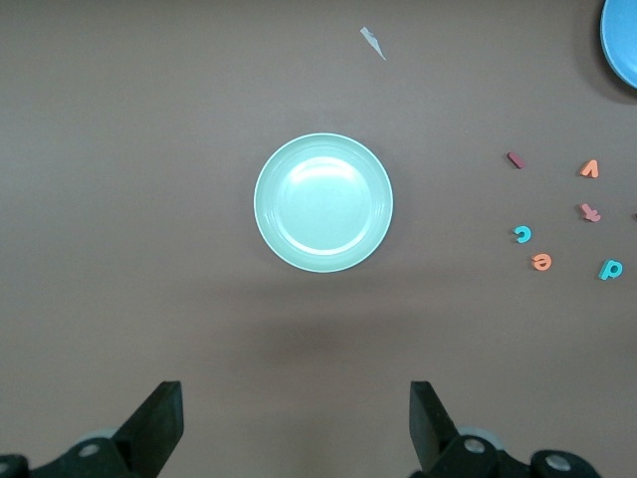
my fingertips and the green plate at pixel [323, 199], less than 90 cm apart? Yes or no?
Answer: Yes.
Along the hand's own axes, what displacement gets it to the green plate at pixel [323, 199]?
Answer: Right by 1.3 cm / up by 9.0 cm / forward by 40.9 cm.
